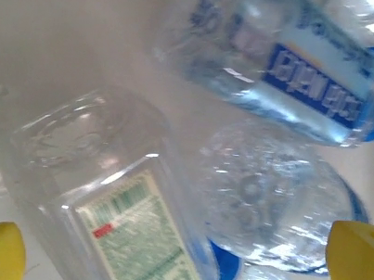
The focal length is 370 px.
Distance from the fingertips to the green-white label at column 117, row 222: 3.2 centimeters.
